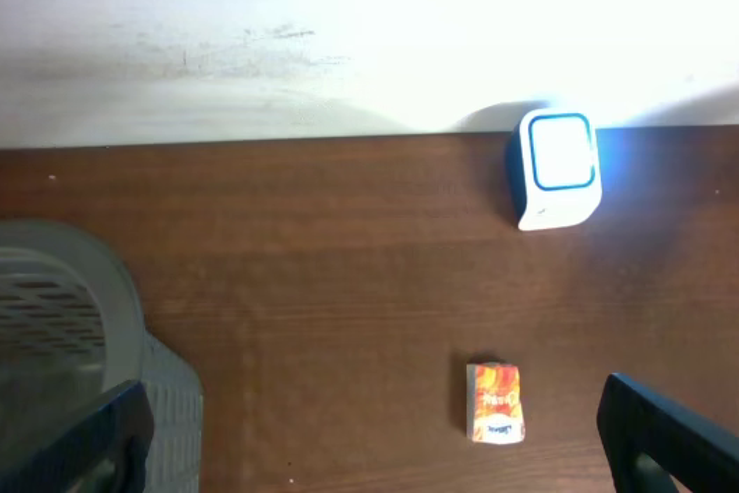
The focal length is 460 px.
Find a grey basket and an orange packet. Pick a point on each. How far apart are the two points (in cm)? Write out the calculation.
Grey basket: at (39, 338), depth ≈ 39.5 cm
Orange packet: at (493, 379), depth ≈ 47.1 cm
Difference in the image plane ≈ 42.2 cm
Depth difference = 47.1 − 39.5 = 7.6 cm
Total distance = √(difference in the image plane² + depth difference²) = √(42.2² + 7.6²) = 42.9 cm
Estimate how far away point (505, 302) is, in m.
0.529
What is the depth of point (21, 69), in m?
0.445
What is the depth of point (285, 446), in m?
0.462
